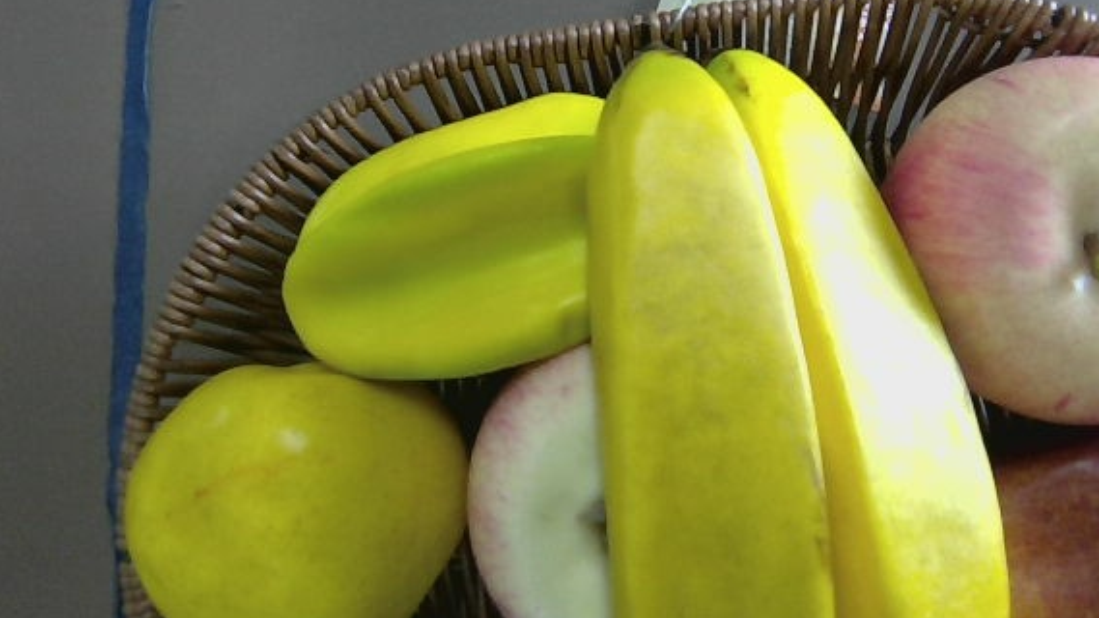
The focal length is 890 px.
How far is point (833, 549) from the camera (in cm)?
15.5
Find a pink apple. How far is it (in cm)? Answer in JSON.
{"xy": [1040, 194], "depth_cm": 18.5}
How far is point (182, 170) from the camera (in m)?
0.283
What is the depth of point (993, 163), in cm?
18.8
